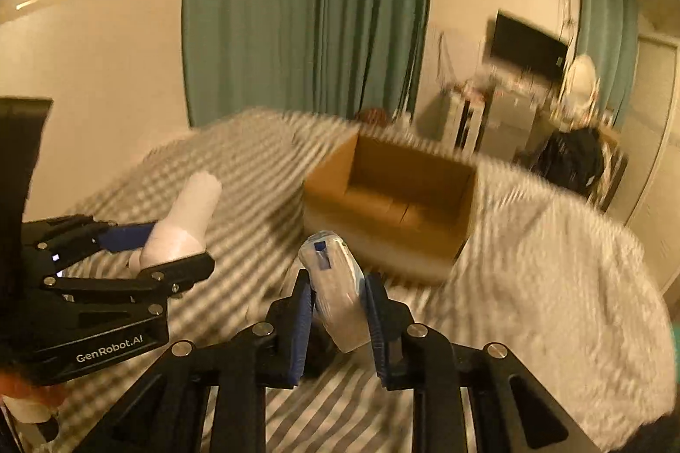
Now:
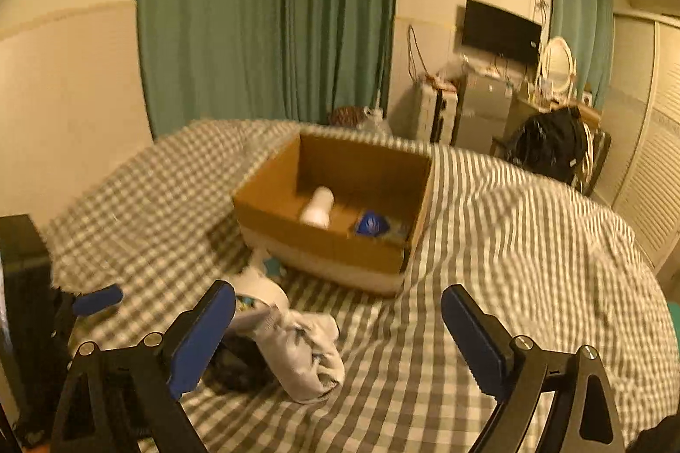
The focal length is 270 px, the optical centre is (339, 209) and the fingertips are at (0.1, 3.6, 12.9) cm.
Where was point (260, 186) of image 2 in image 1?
[327, 177]
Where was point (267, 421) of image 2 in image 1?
[342, 390]
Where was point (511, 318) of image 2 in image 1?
[537, 312]
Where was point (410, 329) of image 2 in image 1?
[461, 312]
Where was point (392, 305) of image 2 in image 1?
[441, 292]
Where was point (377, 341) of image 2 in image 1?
[432, 320]
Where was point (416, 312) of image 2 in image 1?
[464, 299]
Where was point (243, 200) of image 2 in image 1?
[314, 188]
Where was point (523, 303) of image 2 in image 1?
[546, 300]
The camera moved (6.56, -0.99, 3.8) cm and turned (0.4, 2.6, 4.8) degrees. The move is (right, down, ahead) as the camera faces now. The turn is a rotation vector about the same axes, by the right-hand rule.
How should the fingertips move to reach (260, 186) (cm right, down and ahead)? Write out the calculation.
Same point in image 1: (327, 177)
Lens distortion: small
Without the rotation = (327, 177) rotated by (-0.4, -2.6, -4.8) degrees = (312, 180)
Parallax in x = 312 - 260 = 52 px
Pixels from centre = 312 - 339 = -27 px
Depth = (focal length * move right - pixels from centre * move ahead) / parallax = (270 * 6.56 - (-27) * 3.8) / 52 = (1771.2 - (-102.6)) / 52 = 1873.8 / 52 = 36.0 cm
Right of the camera: about -10.8 cm
Down from the camera: about -3.2 cm
From the fingertips = (right, down, depth) - fingertips = (-10.8, -3.2, 36.0) - (0.1, 3.6, 12.9) = (-10.9, -6.8, 23.1) cm
Is that point where the fingertips would close? no
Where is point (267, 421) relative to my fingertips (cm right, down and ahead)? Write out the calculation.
Same point in image 1: (342, 390)
Lens distortion: too large to triangulate
Depth: about 16.2 cm
Right of the camera: about -5.8 cm
Down from the camera: about 17.1 cm
From the fingertips = (right, down, depth) - fingertips = (-5.8, 17.1, 16.2) - (0.1, 3.6, 12.9) = (-5.9, 13.5, 3.3) cm
Is that point where the fingertips would close? no
